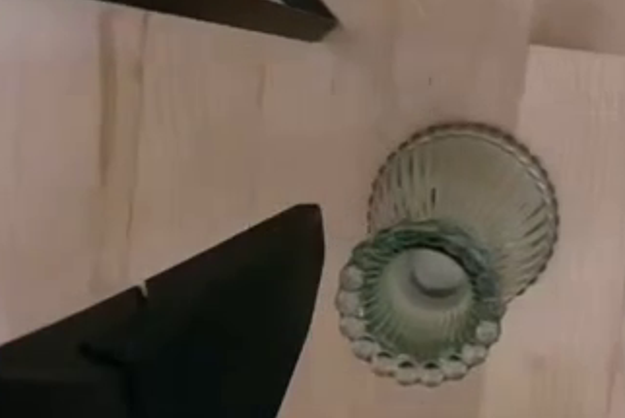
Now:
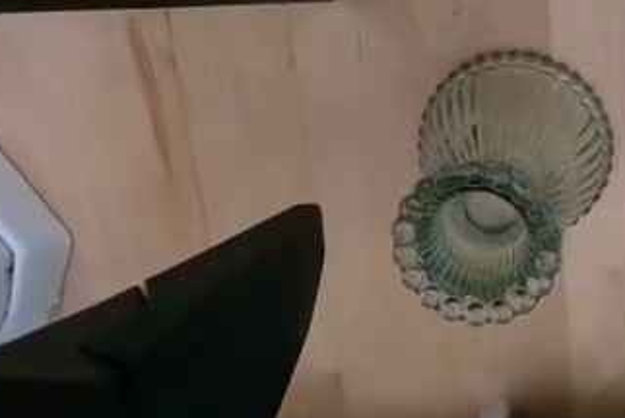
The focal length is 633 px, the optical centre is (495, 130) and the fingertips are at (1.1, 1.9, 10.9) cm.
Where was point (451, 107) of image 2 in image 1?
[412, 167]
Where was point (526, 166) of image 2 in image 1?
[478, 236]
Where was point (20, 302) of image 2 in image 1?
out of view
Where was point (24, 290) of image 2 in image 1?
out of view
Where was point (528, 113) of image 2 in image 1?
[487, 186]
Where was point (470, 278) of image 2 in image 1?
[405, 337]
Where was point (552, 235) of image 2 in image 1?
[496, 306]
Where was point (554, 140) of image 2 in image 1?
[506, 217]
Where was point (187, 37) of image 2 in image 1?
[160, 49]
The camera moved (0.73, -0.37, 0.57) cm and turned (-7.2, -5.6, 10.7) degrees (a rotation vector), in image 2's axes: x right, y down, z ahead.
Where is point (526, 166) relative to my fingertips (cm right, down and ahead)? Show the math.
Match in image 1: (478, 236)
Lens distortion: small
With the camera's turn undone = (478, 236) rotated by (7.2, 5.6, -10.7) degrees = (552, 152)
Disparity in x = 552 − 526 = 26 px
Pixels from centre = 552 − 495 = 57 px
Depth = (focal length × move right − pixels from centre × move ahead) / disparity = (633 × 0.73 − 57 × 0.57) / 26 = (462.09 − 32.49) / 26 = 429.6 / 26 = 16.5 cm
Right of the camera = (x − centre x) × depth / focal length = (526 − 495) × 16.5 / 633 = 0.8 cm
Down from the camera = (y − centre y) × depth / focal length = (166 − 130) × 16.5 / 633 = 0.9 cm
Offset = (right, down, depth) − fingertips = (0.8, 0.9, 16.5) − (1.1, 1.9, 10.9) = (-0.3, -1.0, 5.6) cm
Between the fingers? no
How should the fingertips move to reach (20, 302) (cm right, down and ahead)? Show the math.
Match in image 1: out of view, so can't triangulate
Estimated depth ≈ 24.1 cm
Right of the camera ≈ -18.3 cm
Down from the camera ≈ 6.6 cm
Offset = (right, down, depth) − fingertips = (-18.3, 6.6, 24.1) − (1.1, 1.9, 10.9) = (-19.4, 4.7, 13.2) cm
Between the fingers? no
